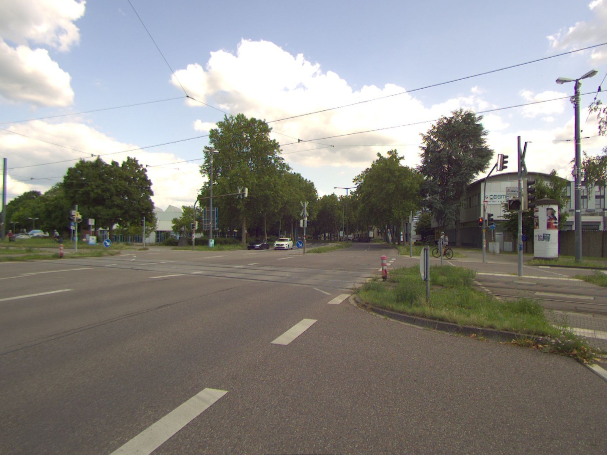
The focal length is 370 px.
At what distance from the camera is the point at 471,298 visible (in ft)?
25.3

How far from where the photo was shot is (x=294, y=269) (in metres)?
15.2

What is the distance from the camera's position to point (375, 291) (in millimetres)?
8274

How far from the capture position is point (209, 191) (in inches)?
1769

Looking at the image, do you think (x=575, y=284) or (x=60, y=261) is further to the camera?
(x=60, y=261)

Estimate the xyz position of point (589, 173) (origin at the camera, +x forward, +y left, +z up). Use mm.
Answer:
(27240, -20992, 3795)

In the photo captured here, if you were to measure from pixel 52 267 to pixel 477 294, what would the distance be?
14.8 metres

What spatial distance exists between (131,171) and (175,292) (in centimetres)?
5430

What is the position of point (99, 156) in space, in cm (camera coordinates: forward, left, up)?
(5382, 2921, 982)

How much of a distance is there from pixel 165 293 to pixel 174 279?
8.38 ft

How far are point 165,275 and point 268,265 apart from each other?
5640 millimetres

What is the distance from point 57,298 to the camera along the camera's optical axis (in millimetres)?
7930

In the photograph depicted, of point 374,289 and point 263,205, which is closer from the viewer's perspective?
point 374,289

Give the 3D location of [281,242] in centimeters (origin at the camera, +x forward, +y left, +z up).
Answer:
(4552, 266, -177)

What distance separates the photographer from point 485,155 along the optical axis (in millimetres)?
47308

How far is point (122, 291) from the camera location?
29.2 feet

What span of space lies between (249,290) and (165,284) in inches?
98.5

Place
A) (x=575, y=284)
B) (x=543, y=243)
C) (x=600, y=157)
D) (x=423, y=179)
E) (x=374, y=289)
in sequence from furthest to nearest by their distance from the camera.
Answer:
(x=423, y=179)
(x=600, y=157)
(x=543, y=243)
(x=575, y=284)
(x=374, y=289)

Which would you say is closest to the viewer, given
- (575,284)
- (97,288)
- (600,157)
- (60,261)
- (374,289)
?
(374,289)

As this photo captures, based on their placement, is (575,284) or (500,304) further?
(575,284)

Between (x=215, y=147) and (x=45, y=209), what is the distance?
1762 inches

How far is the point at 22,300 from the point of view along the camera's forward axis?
25.2 feet

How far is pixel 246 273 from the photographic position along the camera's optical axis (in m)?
13.5
